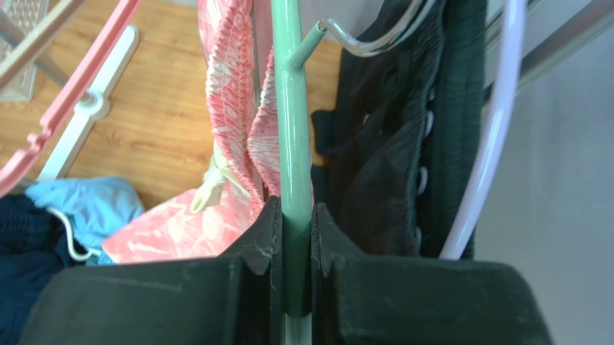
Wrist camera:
Depth of the spot at pixel (314, 173) from the viewer in inches? A rough figure will do.
I'd say 24 inches.

Need to know how much deeper the spot at pixel (564, 111) is than the spot at pixel (87, 288). Give it in inches. A rough figure will do.
My estimate is 14 inches.

Which is the more distant of the spot at pixel (566, 133) and the spot at pixel (117, 277)?
The farther one is the spot at pixel (566, 133).

How far is the spot at pixel (375, 179) from me, looking through this camera in inches? A rough figure will do.
Around 13 inches.

Estimate the camera's range to the spot at pixel (112, 204). Give it in inches. A rough figure will do.
Maybe 19 inches.

